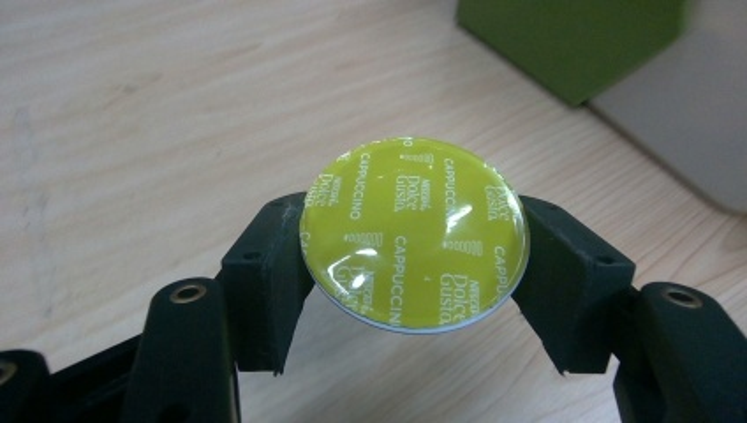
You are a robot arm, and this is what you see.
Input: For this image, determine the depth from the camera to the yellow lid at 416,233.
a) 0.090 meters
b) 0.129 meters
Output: a
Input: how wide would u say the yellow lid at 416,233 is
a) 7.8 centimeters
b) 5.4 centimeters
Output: b
